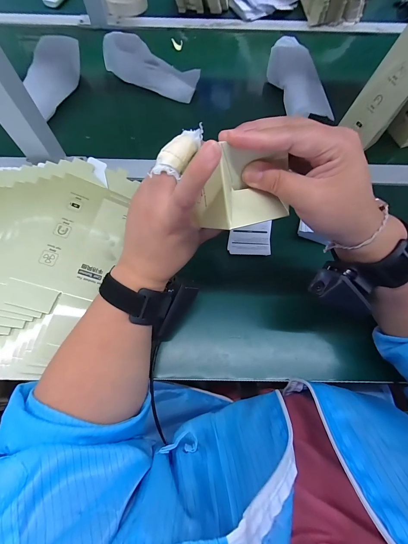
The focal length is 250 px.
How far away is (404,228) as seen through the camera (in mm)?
206

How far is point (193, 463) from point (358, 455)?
0.424 ft

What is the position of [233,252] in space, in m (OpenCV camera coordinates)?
(0.041, -0.027, 0.359)

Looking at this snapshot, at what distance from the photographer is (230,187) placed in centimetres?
19.5

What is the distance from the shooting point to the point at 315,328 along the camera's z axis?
1.085ft

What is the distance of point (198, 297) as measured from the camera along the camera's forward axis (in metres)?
0.35

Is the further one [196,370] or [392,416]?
[196,370]

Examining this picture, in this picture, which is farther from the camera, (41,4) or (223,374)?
(41,4)

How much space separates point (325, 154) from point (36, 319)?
33.5 centimetres

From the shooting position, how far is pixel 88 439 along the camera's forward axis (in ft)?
0.73

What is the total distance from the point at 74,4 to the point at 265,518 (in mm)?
981

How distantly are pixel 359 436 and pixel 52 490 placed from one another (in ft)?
0.78

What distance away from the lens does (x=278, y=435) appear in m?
0.22

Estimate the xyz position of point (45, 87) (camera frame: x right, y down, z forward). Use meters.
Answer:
(-0.283, -0.330, 0.452)

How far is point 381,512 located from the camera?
0.15 metres

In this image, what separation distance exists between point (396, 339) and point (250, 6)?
0.77 meters

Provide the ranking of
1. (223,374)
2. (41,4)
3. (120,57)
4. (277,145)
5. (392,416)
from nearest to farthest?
(277,145) → (392,416) → (223,374) → (120,57) → (41,4)

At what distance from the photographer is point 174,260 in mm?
225

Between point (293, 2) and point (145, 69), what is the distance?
1.552ft

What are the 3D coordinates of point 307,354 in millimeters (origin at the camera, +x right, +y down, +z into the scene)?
(128, 102, 315)

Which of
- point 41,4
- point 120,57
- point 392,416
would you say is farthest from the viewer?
point 41,4

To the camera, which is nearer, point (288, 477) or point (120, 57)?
point (288, 477)

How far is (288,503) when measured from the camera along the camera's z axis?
0.531 ft
